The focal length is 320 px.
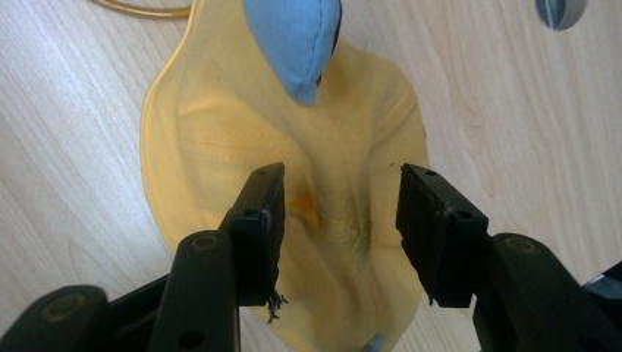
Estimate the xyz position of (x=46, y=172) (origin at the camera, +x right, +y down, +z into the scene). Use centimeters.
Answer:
(-15.7, -0.2, 18.8)

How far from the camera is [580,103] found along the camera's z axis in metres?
0.264

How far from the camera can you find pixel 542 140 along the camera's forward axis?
0.859 feet

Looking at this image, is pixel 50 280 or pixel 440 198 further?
pixel 50 280

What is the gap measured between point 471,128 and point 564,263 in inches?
6.49

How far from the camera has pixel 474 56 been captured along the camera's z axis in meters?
0.236

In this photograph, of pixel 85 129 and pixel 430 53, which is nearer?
pixel 85 129

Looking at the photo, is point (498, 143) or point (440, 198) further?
point (498, 143)

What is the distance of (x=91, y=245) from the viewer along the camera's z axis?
0.654 ft

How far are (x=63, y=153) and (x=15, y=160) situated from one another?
2.5cm

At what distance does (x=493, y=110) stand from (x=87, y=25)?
28.1cm

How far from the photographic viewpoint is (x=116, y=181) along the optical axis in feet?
0.646

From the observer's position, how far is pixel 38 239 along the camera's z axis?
0.631 ft

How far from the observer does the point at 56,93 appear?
0.182 m

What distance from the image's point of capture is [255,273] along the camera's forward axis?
76 millimetres

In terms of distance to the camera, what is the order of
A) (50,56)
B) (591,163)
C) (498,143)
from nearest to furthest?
(50,56) → (498,143) → (591,163)

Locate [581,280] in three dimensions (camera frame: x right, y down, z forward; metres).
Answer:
(0.255, 0.099, 0.298)

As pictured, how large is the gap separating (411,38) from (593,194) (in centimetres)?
22.2

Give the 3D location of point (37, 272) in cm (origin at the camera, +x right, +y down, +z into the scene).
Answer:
(-16.8, 6.0, 19.5)

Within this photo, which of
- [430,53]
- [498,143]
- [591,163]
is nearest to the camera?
[430,53]

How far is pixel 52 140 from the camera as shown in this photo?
0.186m

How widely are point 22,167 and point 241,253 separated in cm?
18.9

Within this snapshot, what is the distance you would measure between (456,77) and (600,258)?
0.232 meters
